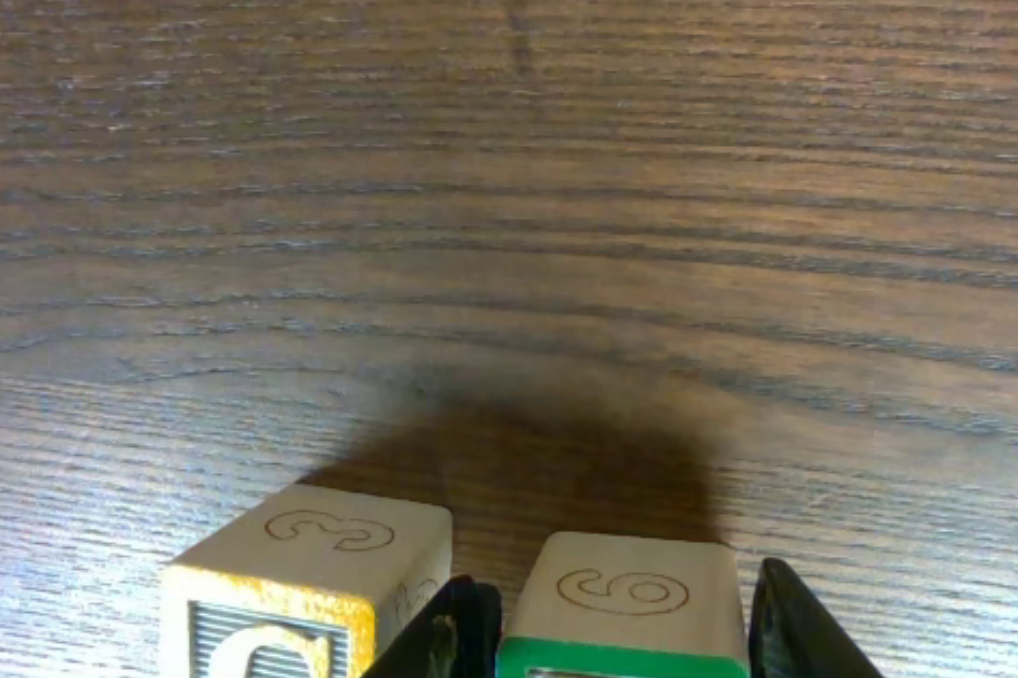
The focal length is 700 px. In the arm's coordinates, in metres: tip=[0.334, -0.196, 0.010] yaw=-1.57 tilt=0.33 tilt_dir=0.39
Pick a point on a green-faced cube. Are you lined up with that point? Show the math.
Green-faced cube: at (625, 642)
Going straight down, the gripper lands at: (592, 614)
Error right in the image ≈ 0.006 m
Error up in the image ≈ 0.005 m (as if seen from straight overhead; perspective puts the point's pixel below the landing spot)
Image right, in the arm's axes = (cos(yaw), sin(yaw)) = (cos(-1.57), sin(-1.57)) = (0.001, -1.000)
Image up, in the arm's axes = (-sin(yaw), cos(yaw)) = (1.000, 0.001)
Move = error right * image right + error up * image up = 0.006 * (0.001, -1.000) + 0.005 * (1.000, 0.001) = (0.005, -0.006) m
Target = tip + move = (0.334, -0.196) + (0.005, -0.006) = (0.339, -0.202) m
Distance to move = sqrt(0.005^2 + (-0.006)^2) = 0.008 m
Lined up (within 0.02 m)? 0.008 < 0.02, so yes
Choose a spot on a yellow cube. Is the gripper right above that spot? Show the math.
Yellow cube: at (293, 592)
Going straight down, the gripper lands at: (592, 614)
Error right in the image ≈ -0.036 m
Error up in the image ≈ 0.005 m
Image right, in the arm's axes = (cos(yaw), sin(yaw)) = (cos(-1.57), sin(-1.57)) = (0.001, -1.000)
Image up, in the arm's axes = (-sin(yaw), cos(yaw)) = (1.000, 0.001)
Move = error right * image right + error up * image up = -0.036 * (0.001, -1.000) + 0.005 * (1.000, 0.001) = (0.005, 0.036) m
Target = tip + move = (0.334, -0.196) + (0.005, 0.036) = (0.339, -0.160) m
Distance to move = sqrt(0.005^2 + 0.036^2) = 0.036 m
Lined up (within 0.02 m)? 0.036 >= 0.02, so no
